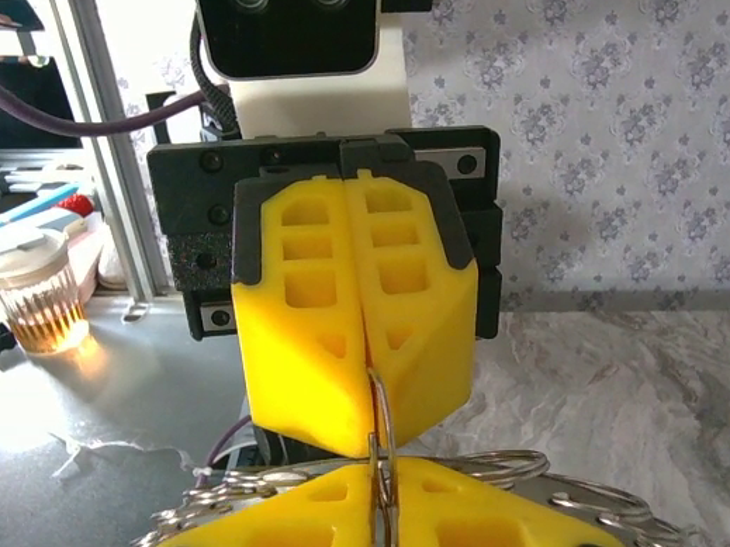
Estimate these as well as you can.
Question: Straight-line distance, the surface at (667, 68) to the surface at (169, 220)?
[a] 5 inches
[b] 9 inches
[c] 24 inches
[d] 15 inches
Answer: [c] 24 inches

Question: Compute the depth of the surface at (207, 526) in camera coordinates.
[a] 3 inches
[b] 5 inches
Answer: [a] 3 inches

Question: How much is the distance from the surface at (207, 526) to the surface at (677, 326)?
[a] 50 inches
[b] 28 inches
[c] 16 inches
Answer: [b] 28 inches

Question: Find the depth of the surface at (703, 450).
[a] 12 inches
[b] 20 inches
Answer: [b] 20 inches

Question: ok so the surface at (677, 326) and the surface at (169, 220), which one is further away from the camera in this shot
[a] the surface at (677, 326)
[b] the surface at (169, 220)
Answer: [a] the surface at (677, 326)

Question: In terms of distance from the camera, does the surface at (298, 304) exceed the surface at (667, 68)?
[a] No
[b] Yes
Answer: [a] No

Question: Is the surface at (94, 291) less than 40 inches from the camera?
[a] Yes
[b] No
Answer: [a] Yes

